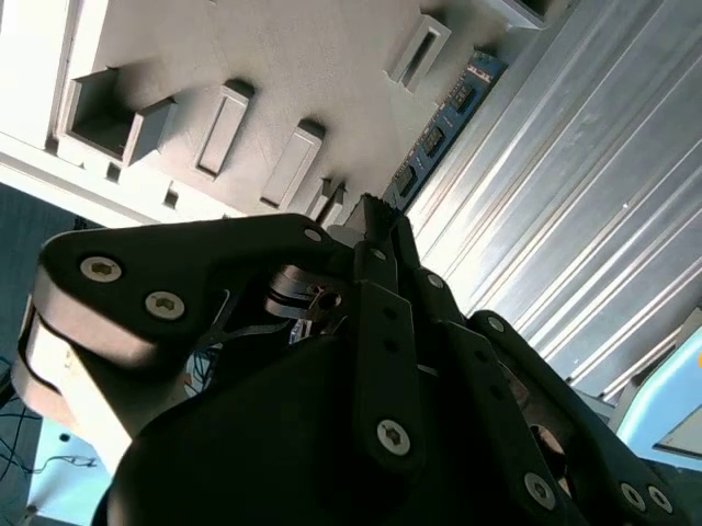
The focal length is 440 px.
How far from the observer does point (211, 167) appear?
0.267 m

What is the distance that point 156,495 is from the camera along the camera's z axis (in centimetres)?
5.2

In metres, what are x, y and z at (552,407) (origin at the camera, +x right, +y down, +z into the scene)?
(0.048, 0.035, 0.103)

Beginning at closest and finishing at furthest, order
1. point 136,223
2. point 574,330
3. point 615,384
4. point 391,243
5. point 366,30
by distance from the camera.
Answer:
point 391,243 < point 366,30 < point 136,223 < point 574,330 < point 615,384

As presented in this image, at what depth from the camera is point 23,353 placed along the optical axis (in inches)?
3.35

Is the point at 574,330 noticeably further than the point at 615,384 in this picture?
No

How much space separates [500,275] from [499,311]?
34 mm

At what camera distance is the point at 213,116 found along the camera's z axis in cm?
24.8

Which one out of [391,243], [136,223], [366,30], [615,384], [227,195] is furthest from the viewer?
[615,384]

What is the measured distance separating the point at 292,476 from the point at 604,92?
0.282 meters

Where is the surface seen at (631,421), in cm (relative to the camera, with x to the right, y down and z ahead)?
(22.7, 13.0, 34.6)

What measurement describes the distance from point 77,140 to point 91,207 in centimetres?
8.0

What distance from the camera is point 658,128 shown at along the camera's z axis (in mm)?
266

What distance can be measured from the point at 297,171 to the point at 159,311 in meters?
0.202

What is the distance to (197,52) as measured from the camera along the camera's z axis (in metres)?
0.241

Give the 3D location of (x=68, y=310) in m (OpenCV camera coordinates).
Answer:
(-0.046, 0.008, 0.071)

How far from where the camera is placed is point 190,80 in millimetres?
249

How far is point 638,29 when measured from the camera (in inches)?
9.36

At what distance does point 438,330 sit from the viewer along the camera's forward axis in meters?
0.106

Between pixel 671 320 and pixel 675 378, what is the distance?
0.160ft

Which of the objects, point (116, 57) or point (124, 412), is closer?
point (124, 412)

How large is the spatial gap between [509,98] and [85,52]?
0.818ft

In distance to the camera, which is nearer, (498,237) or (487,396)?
(487,396)
